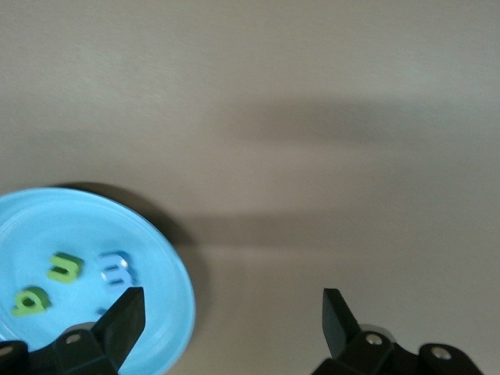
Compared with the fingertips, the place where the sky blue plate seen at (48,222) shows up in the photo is higher.
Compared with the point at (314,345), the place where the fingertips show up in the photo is higher.
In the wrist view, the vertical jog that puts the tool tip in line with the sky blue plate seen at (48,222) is 2.9 centimetres up.
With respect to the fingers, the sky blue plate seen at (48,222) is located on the left.
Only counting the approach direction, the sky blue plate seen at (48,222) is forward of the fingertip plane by 8.5 centimetres.
